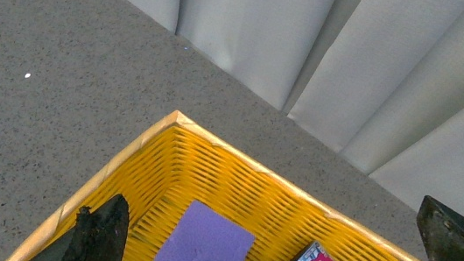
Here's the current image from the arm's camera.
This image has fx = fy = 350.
State the distance between the gripper fingertips and the yellow basket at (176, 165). In inches, please. Leave out the unit. 10.1
